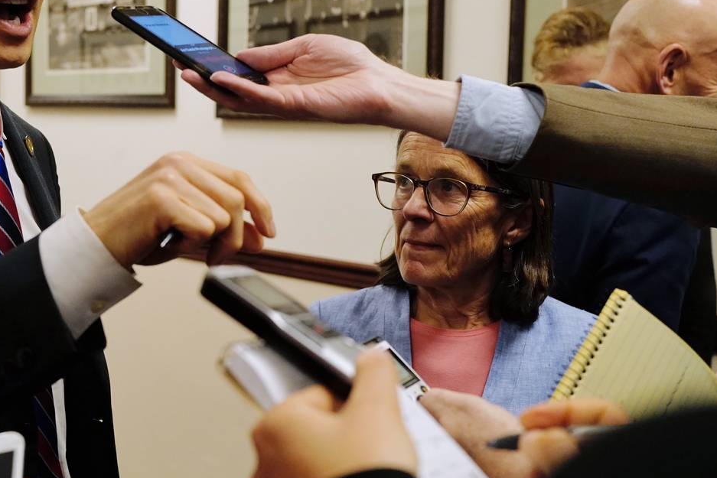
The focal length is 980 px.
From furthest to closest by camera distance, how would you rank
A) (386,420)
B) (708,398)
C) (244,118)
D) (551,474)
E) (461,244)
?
(244,118) > (461,244) > (708,398) > (386,420) > (551,474)

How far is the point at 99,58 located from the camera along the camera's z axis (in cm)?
392

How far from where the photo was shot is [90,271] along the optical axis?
3.76 feet

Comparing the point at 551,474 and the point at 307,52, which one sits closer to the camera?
the point at 551,474

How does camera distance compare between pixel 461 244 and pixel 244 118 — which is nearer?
pixel 461 244

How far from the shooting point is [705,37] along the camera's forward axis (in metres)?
2.46

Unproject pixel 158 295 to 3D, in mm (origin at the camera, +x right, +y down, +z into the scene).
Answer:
(-800, 226, 3854)

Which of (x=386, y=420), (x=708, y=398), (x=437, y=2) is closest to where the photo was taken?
(x=386, y=420)

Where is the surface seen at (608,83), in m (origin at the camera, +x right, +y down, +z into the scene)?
(0.62, -0.39, 2.56)

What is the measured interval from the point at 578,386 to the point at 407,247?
96 centimetres

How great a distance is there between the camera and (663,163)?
5.18 feet

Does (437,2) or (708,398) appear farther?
(437,2)

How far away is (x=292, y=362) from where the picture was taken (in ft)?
2.67

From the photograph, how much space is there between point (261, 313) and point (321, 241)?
2.48 m

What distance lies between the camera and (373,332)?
2296 millimetres

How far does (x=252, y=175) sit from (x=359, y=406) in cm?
284

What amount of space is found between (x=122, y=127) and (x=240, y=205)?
279cm

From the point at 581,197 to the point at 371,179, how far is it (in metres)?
0.81

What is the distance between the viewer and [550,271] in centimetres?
232

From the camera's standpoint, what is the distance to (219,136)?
11.7 ft

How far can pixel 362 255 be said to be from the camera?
322 centimetres

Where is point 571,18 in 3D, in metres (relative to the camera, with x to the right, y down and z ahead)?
(0.56, -0.59, 2.70)

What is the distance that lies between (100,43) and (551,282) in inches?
92.6
